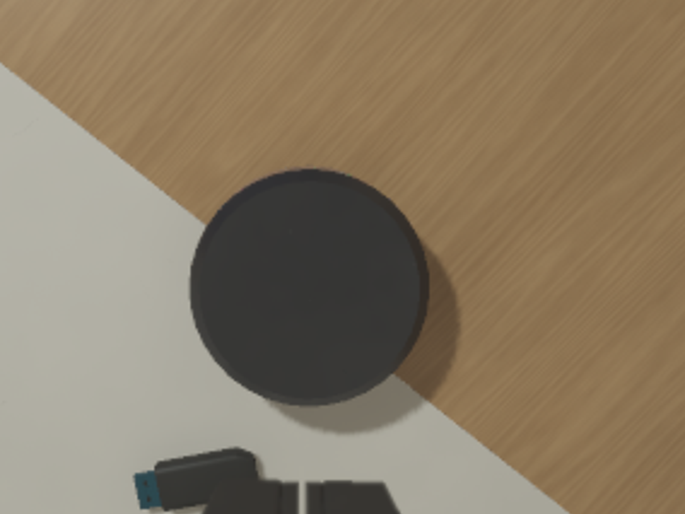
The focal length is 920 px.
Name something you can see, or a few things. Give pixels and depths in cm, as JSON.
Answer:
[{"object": "plug", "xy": [191, 479], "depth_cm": 35.3}, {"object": "can", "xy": [309, 285], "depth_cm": 31.9}]

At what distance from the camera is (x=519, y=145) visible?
0.353 metres

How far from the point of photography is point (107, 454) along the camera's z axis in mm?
360

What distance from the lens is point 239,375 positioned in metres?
0.323

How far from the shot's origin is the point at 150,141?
34.5cm

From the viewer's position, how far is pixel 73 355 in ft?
1.160

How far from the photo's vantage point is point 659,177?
35.8 cm
